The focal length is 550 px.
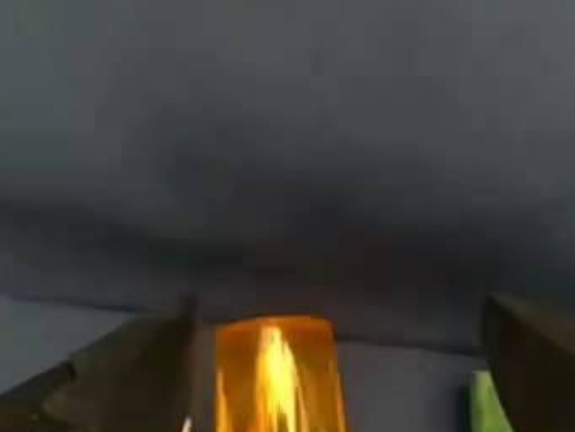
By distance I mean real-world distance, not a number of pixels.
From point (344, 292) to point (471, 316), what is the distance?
37 millimetres

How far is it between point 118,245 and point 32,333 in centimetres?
8.3

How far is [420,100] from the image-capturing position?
8.4cm

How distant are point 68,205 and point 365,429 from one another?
12.6cm

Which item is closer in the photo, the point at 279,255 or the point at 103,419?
the point at 103,419

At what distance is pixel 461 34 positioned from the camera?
7.3 cm

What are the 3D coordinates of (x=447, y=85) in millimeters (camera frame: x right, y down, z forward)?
(24, -19, 81)

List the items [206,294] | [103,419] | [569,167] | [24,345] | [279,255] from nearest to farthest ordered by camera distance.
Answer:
[103,419], [569,167], [279,255], [206,294], [24,345]

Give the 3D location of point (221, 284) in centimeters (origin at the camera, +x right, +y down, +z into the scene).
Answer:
(-2.0, 2.0, 16.1)

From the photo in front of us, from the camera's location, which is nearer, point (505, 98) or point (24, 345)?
point (505, 98)

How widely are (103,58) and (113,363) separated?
0.156 ft

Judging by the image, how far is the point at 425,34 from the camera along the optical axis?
7.4 centimetres

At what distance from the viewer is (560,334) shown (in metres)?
0.08

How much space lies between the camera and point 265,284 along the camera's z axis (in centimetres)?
15.6

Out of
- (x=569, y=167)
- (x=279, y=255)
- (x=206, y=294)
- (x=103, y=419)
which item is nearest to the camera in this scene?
(x=103, y=419)

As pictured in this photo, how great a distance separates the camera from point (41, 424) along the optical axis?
57 mm

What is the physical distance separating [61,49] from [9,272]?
12.3cm

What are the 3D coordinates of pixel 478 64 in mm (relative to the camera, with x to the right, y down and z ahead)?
(27, -21, 76)

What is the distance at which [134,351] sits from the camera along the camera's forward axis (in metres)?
0.08

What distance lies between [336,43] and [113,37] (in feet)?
0.11

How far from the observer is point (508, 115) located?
84 millimetres

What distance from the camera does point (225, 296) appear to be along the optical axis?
169 millimetres

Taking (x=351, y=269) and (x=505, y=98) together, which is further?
(x=351, y=269)
